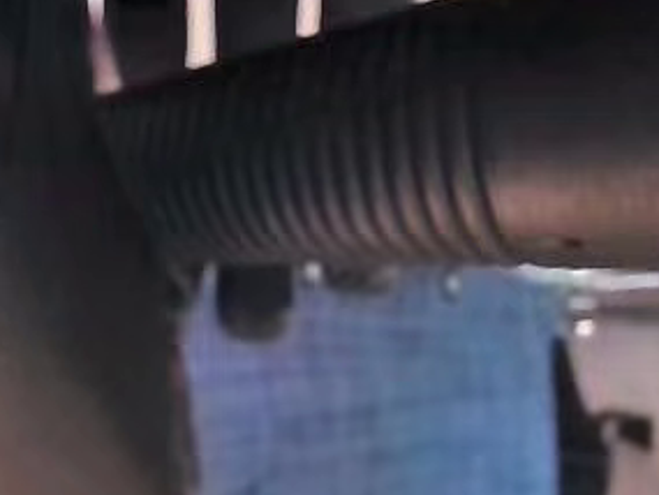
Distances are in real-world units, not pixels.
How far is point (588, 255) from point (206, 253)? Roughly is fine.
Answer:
Roughly 4 centimetres in a straight line.
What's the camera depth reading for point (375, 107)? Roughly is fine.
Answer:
It's 7 centimetres away.
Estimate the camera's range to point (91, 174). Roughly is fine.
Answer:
Somewhere near 7 centimetres.
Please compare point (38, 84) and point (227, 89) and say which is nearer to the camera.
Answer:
point (38, 84)
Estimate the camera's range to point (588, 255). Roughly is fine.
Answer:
I'd say 8 centimetres.
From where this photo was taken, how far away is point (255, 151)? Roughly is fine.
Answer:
8 centimetres.
